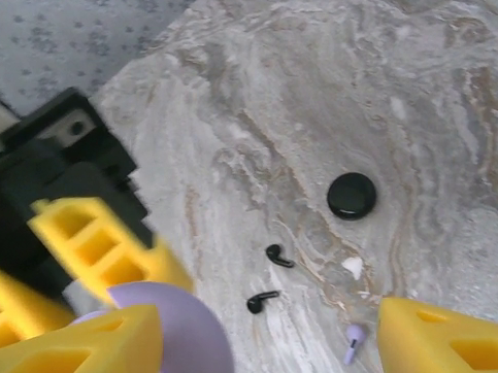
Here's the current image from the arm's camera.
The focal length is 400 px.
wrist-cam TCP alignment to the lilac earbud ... Right by 7.6 cm, down by 20.4 cm
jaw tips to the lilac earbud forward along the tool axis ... 17.6 cm
